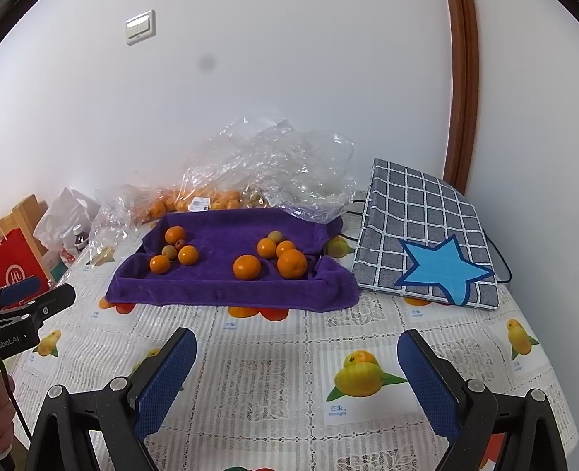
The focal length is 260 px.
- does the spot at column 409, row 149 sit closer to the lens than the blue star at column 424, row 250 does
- No
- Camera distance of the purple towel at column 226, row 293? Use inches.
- Approx. 12.9 in
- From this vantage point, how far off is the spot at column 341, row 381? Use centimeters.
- Approx. 23.3 cm
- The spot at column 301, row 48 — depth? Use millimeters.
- Approx. 476 mm
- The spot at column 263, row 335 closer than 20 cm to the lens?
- No
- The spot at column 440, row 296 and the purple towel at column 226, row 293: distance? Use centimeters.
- Approx. 29.3 cm
